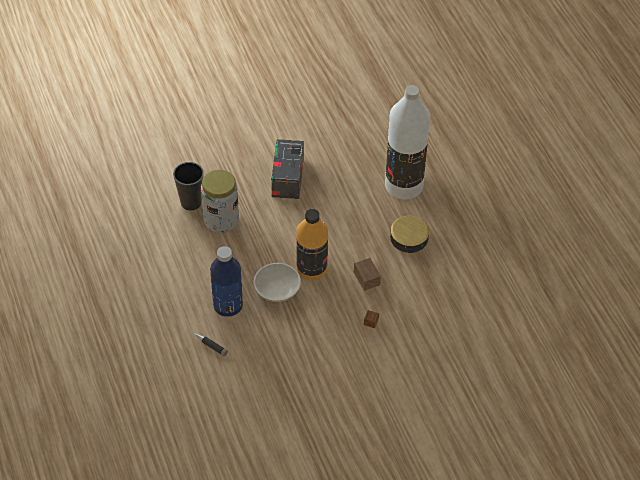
(1) Let me check the distance from the cup @ (189,184) to the block @ (367,274). I need it in centimeters. A rough figure will do. Don't use digits.
Solution: forty-four centimetres
(2) What depth does the camera see the box @ (287,169) at? I need it in centimeters. A rough figure will do. Don't use digits.
Solution: three hundred twenty-four centimetres
(3) Please compute the straight-line distance between the bottle @ (226,283) and the point at (287,290). I need it in centimeters. A rough figure will do. Don't use digits.
Solution: eighteen centimetres
(4) What is the distance between the camera and the cup @ (189,184)? I need it in centimeters. A rough figure will do. Don't use digits.
Solution: three hundred sixteen centimetres
(5) What's the straight distance from the box @ (287,169) over to the point at (185,164)? I need it in centimeters. A rough figure will do. Don't use digits.
Solution: twenty-three centimetres
(6) What is the distance between the point at (425,239) and the point at (72,361), measured point to point? I need it in centimeters. A rough figure will do. Don't use digits.
Solution: eighty-one centimetres
